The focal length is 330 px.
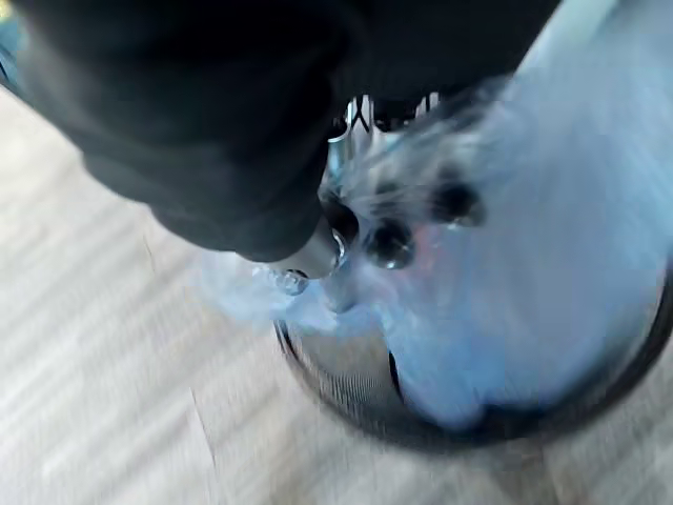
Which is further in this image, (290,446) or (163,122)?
(290,446)

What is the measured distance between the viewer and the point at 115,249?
689 mm

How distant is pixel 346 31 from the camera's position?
1.82 inches

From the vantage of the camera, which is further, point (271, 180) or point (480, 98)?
point (480, 98)

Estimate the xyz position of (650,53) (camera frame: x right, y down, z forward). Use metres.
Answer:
(0.136, -0.090, 0.135)

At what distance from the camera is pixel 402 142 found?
117 millimetres

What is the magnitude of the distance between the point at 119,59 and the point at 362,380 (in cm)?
14.9

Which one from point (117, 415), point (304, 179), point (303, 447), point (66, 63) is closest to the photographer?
point (66, 63)

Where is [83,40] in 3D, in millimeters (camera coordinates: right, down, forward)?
(-24, -23, 33)

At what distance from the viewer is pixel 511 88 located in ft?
0.424

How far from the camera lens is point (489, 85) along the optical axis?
4.46 inches

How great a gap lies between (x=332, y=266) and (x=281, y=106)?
0.059 m

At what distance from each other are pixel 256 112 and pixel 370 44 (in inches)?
0.81

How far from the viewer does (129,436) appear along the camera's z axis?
1.582ft

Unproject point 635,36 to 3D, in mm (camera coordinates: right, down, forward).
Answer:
(132, -98, 137)

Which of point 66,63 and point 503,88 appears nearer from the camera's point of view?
point 66,63

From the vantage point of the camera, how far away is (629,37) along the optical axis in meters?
0.136

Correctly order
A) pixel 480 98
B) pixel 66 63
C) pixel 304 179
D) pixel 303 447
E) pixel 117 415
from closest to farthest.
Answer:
pixel 66 63 < pixel 304 179 < pixel 480 98 < pixel 303 447 < pixel 117 415

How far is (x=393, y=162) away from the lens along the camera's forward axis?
0.389 ft

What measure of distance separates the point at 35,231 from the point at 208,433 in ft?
2.455

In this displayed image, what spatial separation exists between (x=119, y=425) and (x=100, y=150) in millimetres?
584

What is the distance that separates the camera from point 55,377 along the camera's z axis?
1.932 feet

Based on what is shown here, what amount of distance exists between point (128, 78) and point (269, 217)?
32 mm
